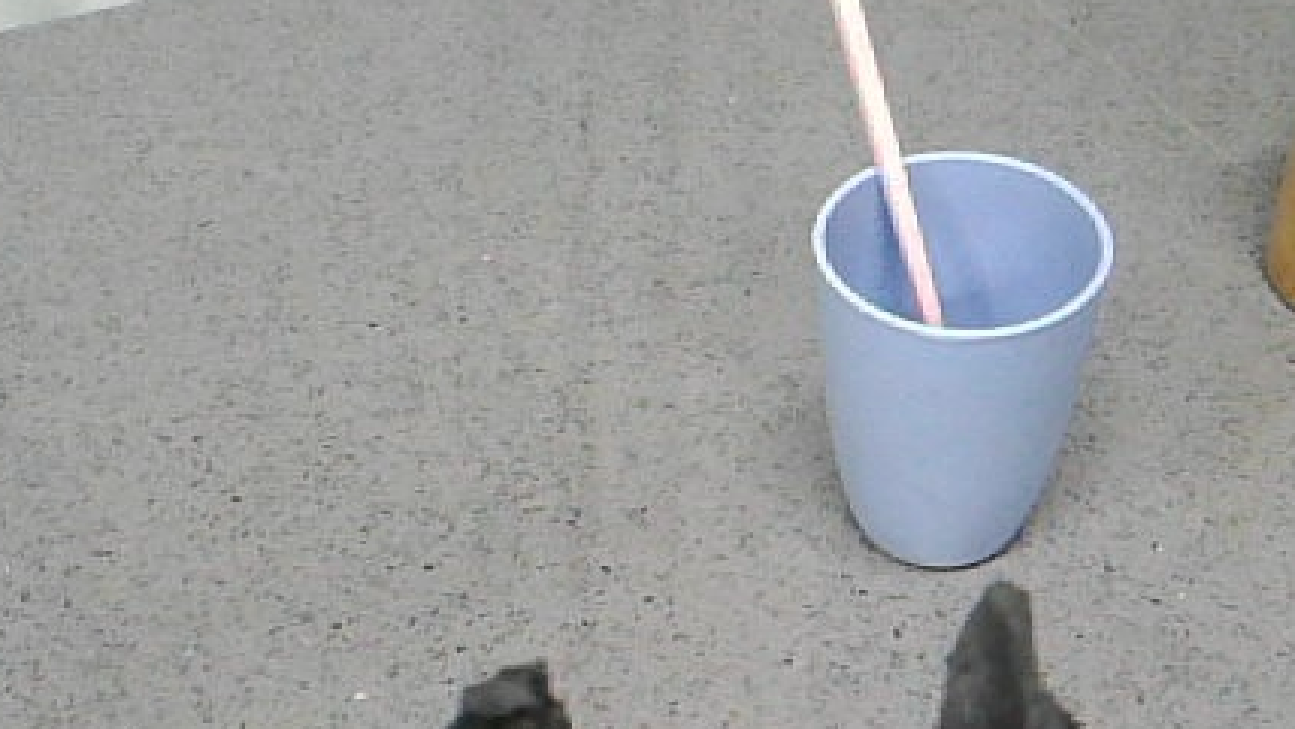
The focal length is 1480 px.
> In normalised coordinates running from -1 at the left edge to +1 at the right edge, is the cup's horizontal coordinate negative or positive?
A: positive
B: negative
A
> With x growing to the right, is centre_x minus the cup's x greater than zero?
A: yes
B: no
B
